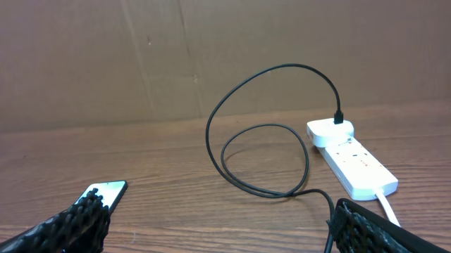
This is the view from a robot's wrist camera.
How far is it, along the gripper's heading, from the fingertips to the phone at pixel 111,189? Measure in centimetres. ~24.4 cm.
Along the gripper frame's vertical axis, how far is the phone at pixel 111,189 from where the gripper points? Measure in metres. Down by 0.198 m.
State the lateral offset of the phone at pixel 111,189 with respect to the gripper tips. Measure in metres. Left by 0.198 m.
